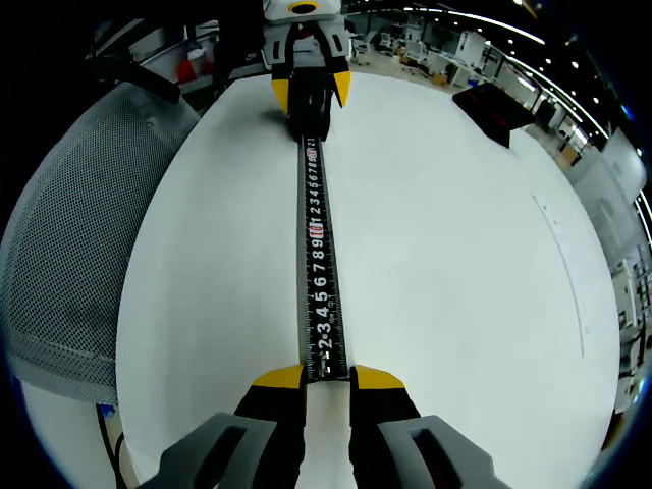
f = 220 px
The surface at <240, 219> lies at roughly 168 millimeters from the camera.
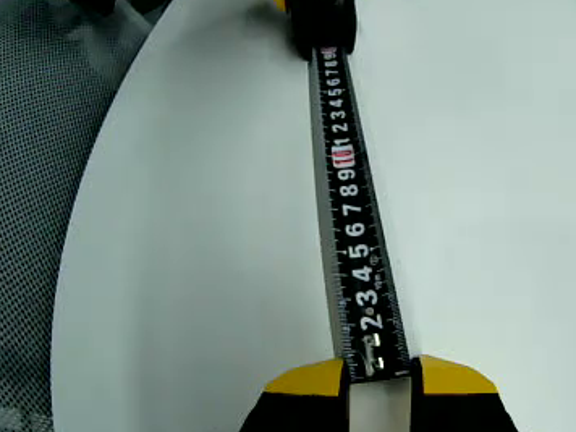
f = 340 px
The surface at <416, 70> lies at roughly 191 millimeters from the camera.
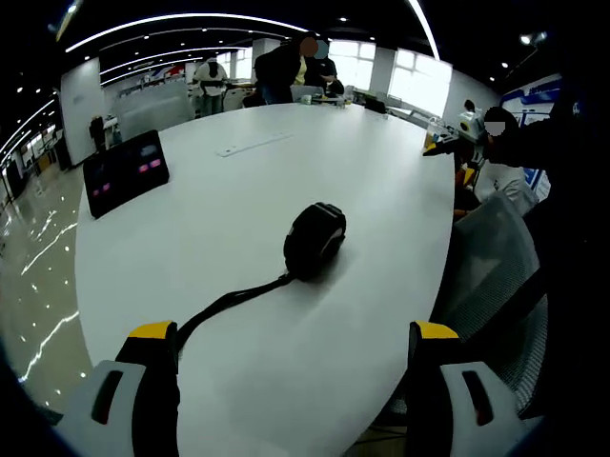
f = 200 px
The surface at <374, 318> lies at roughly 225 millimeters from the camera.
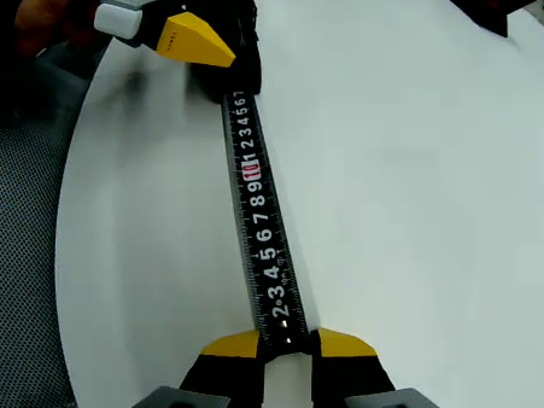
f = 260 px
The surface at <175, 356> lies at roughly 125 millimeters from the camera.
